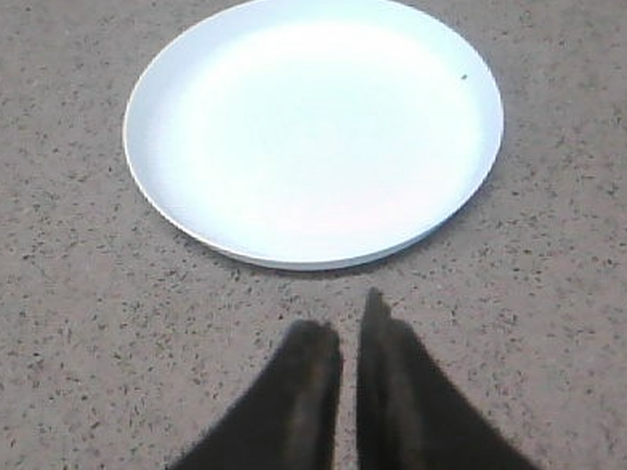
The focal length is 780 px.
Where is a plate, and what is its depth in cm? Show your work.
Position in the image: (308, 130)
Edges: (124, 130), (501, 130)
Size in the image = 501 - 124 = 377 px
True size ≈ 18.2 cm
Depth = focal length * true size / size in the image = 780 * 18.2 / 377 = 37.7 cm
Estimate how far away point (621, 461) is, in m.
0.293
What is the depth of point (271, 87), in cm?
42.6
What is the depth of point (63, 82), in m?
0.433
